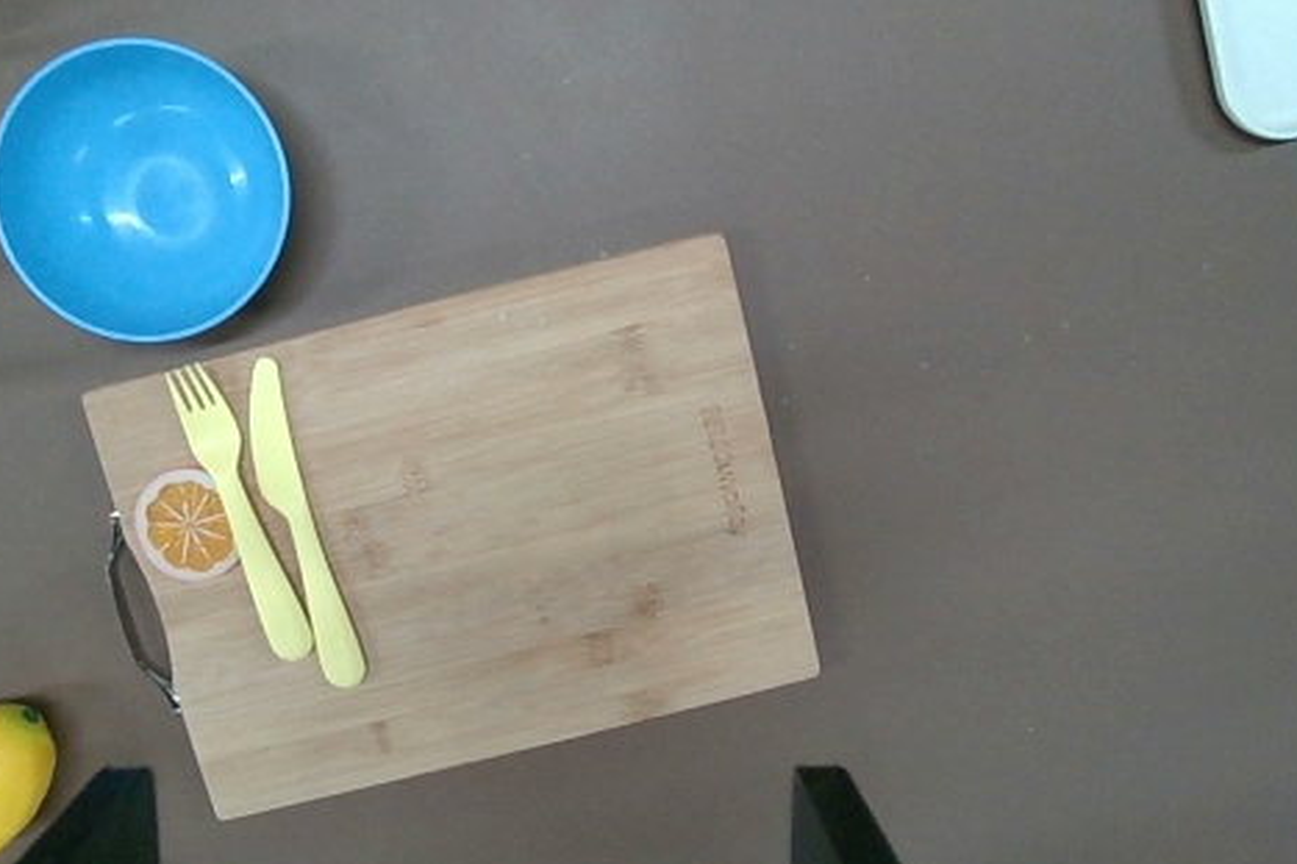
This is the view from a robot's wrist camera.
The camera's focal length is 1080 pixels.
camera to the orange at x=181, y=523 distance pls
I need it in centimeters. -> 53.8
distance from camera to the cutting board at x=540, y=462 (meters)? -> 0.541
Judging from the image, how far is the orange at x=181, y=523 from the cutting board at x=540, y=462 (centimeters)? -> 18.2
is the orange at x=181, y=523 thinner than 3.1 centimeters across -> no
